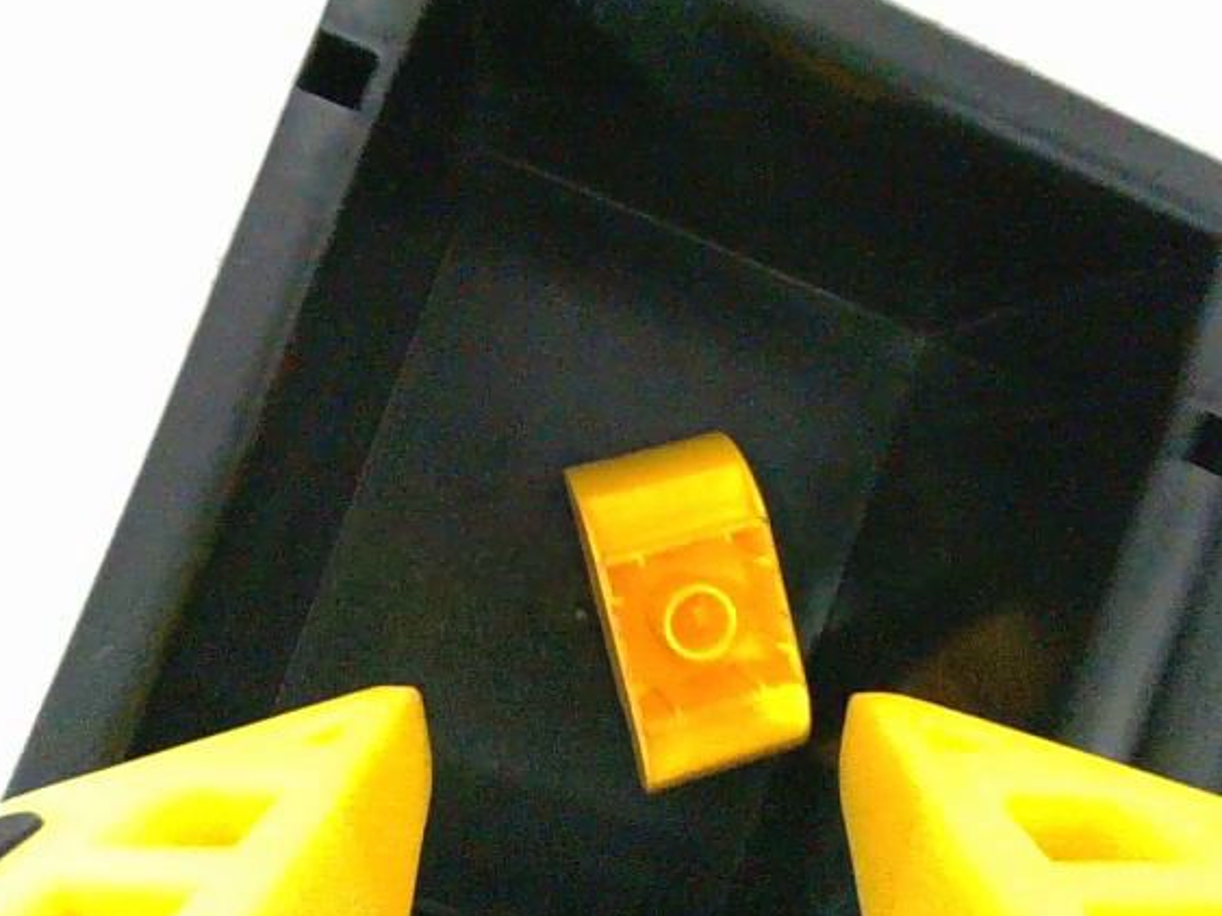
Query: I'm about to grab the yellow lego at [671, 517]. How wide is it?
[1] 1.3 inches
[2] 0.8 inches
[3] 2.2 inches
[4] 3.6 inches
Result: 1
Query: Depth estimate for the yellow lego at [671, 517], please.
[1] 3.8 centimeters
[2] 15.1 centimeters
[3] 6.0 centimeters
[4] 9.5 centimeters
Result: 2
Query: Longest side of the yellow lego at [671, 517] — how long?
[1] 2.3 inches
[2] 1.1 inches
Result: 1
